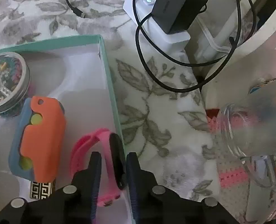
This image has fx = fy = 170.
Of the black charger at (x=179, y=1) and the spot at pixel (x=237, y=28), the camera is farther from the spot at pixel (x=237, y=28).
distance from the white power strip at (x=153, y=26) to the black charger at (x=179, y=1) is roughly 2 in
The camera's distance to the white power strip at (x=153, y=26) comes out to 8 in.
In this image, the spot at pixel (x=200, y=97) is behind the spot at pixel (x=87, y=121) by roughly 2 in.
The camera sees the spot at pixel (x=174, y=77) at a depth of 9 in.
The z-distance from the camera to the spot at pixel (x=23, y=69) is 5 in.
